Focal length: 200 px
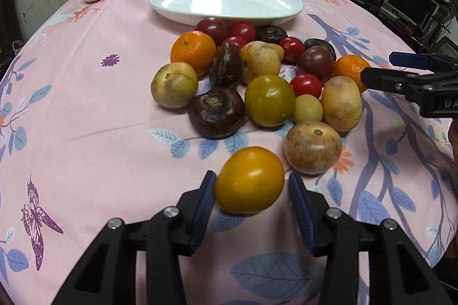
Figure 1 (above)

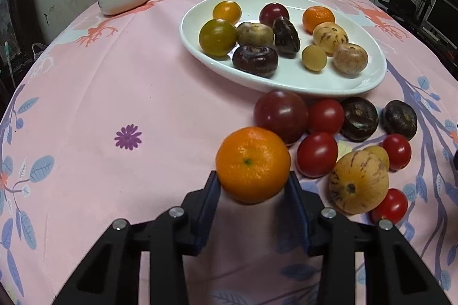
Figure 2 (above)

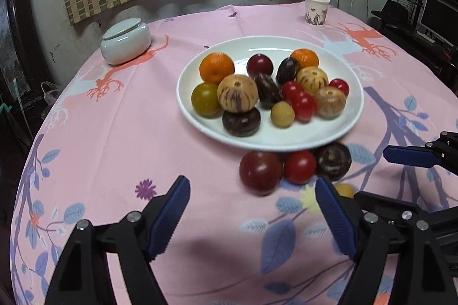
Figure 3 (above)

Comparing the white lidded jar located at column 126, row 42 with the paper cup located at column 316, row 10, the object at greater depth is the paper cup.
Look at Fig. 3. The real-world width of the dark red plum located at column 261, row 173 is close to 1.5 inches.
